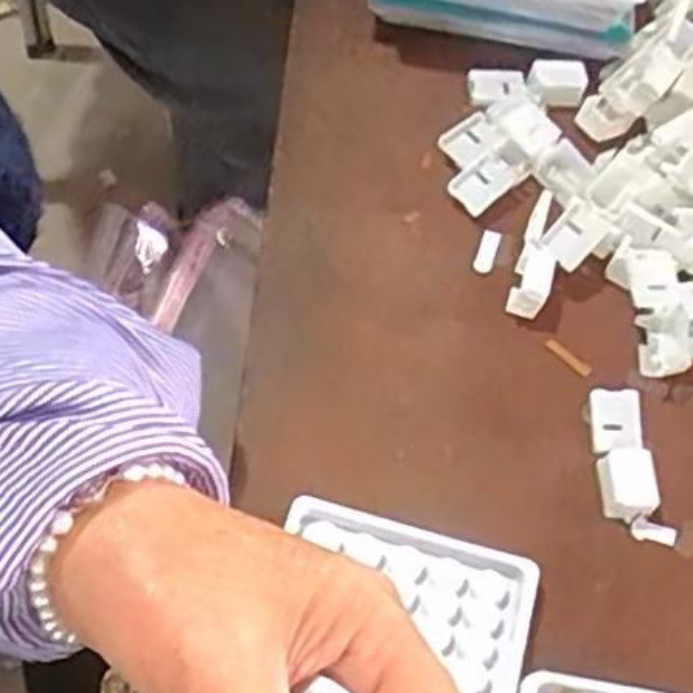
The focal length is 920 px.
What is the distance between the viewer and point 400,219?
1.413 ft

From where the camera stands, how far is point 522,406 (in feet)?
1.255

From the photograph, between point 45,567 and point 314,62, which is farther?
point 314,62

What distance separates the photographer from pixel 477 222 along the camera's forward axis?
43.1cm

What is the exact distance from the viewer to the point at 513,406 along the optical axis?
38.2 centimetres

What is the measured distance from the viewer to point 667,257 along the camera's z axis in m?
0.411

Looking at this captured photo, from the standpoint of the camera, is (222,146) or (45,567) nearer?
(45,567)

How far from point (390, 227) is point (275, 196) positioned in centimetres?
5.3

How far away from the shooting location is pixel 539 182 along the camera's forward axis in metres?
0.449

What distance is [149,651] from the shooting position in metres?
0.212

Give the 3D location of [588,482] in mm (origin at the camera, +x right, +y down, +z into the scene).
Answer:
(96, 55, 366)

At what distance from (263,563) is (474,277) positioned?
0.732ft

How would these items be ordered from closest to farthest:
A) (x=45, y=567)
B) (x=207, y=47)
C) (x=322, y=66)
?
(x=45, y=567), (x=322, y=66), (x=207, y=47)

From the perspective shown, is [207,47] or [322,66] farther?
[207,47]

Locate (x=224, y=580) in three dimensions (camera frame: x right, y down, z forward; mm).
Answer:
(-30, 58, 218)

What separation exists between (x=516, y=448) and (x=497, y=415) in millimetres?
17

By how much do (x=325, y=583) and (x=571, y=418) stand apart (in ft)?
0.610

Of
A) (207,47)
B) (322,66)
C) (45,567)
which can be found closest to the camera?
(45,567)

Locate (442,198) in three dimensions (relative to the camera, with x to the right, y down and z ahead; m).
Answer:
(0.043, -0.064, 0.437)

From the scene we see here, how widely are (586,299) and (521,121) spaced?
9.4cm

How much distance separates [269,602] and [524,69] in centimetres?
34.5

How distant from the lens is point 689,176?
42.5cm

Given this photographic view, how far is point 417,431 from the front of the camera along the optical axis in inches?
14.60
